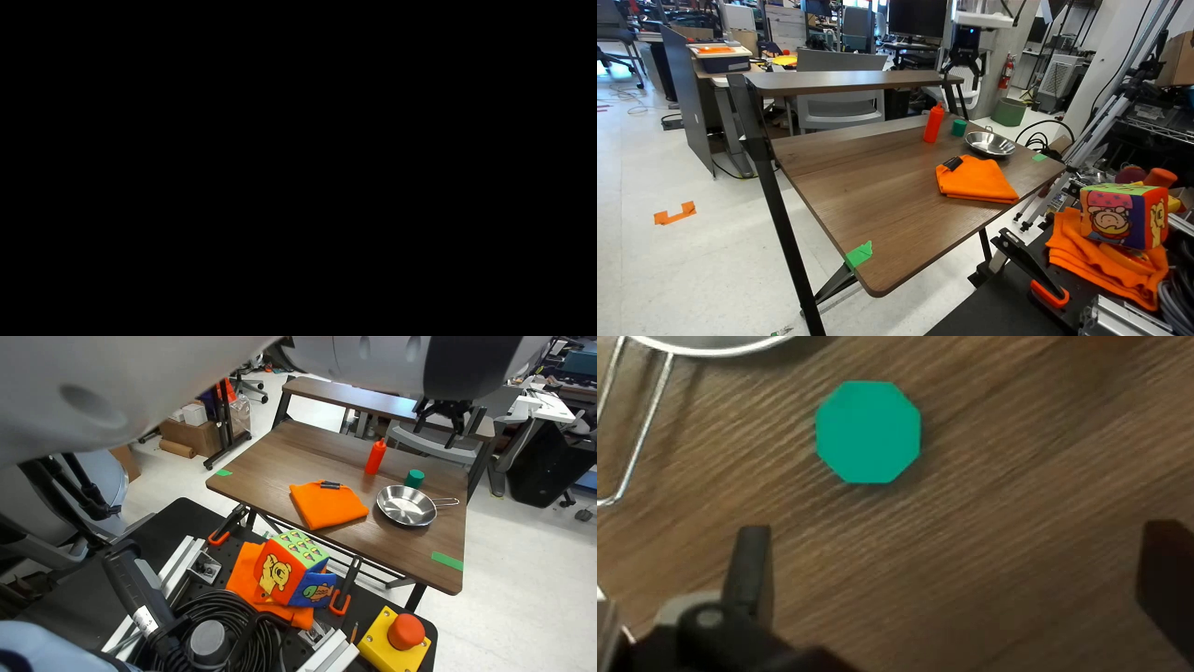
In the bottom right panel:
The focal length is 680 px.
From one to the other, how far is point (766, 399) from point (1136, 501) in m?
0.16

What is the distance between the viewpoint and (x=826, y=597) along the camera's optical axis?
0.975 ft

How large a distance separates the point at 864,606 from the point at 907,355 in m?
0.11

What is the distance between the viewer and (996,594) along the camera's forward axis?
0.30 metres

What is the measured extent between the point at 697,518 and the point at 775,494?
36 mm

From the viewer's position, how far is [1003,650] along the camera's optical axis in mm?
303

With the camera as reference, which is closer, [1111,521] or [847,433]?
[847,433]

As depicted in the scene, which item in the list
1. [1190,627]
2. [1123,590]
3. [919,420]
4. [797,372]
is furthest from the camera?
[1123,590]

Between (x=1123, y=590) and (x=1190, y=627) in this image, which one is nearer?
(x=1190, y=627)

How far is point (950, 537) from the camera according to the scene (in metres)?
0.29

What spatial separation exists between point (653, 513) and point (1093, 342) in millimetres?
199

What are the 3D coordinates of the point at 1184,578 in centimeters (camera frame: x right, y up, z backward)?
(6.0, -1.5, -14.7)

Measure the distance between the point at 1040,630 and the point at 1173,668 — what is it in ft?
0.20

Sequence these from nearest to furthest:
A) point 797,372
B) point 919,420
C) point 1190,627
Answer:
point 1190,627 → point 919,420 → point 797,372

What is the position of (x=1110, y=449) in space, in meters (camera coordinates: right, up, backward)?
(0.088, 0.023, -0.288)

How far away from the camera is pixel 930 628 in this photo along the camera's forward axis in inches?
11.84

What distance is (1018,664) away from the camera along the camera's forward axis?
12.00 inches

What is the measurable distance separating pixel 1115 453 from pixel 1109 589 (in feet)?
0.19

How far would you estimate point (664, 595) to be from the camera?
0.970 ft

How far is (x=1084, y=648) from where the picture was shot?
0.30 meters

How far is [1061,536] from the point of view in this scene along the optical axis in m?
0.29

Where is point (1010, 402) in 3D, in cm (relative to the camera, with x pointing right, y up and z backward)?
(4.7, 4.2, -28.3)

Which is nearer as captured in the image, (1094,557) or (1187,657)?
(1187,657)
